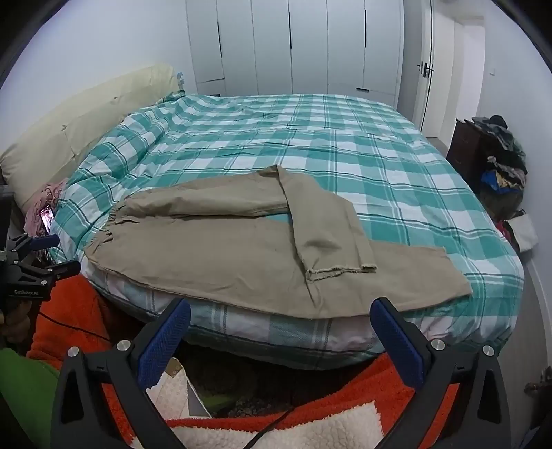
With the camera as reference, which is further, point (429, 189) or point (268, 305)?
point (429, 189)

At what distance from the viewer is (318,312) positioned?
1.001 ft

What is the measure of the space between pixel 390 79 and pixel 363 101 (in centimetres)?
89.5

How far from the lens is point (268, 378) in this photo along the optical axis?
2.055ft

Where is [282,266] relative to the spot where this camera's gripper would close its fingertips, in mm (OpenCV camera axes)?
(4, 15, 235)

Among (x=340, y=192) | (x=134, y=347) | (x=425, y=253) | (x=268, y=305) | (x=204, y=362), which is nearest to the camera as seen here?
(x=134, y=347)

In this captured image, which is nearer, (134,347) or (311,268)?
(134,347)

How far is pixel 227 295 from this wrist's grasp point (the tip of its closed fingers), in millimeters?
232

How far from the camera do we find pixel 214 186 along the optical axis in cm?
59.7

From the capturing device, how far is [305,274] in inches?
13.60

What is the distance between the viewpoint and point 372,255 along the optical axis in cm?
36.3

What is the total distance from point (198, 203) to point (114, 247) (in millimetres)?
252

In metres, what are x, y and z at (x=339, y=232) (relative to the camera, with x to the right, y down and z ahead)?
(0.122, -0.010, 0.415)

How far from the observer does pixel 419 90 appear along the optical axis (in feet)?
5.175

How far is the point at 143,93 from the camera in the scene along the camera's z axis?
3.448ft

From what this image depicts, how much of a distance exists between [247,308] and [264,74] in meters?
2.437

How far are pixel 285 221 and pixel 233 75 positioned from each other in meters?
2.348

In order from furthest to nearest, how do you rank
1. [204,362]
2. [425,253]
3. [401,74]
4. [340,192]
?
[401,74]
[204,362]
[340,192]
[425,253]

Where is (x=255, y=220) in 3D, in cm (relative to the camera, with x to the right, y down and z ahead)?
(-5.5, -3.7, 47.9)

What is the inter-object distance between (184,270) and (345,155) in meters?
0.616

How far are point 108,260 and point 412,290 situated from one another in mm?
643

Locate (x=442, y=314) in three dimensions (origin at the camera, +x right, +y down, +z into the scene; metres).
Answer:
(0.288, 0.137, 0.273)

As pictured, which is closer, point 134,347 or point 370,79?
point 134,347

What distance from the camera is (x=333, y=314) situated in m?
0.299

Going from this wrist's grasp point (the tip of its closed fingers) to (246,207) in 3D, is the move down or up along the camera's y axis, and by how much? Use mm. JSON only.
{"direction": "up", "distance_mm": 105}

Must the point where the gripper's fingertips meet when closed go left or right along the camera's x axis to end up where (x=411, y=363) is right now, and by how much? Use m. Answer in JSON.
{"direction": "right", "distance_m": 0.054}

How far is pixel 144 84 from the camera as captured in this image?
1032 millimetres
